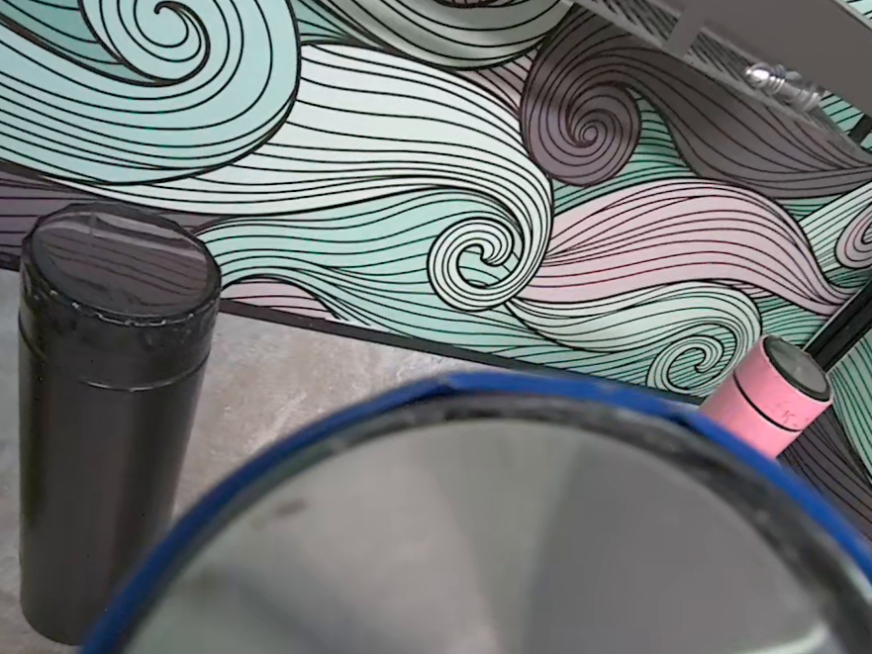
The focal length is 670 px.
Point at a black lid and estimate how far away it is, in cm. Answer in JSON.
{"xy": [116, 271], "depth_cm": 23.5}
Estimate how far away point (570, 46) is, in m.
0.528
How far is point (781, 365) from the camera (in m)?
0.460
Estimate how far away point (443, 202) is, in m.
0.598
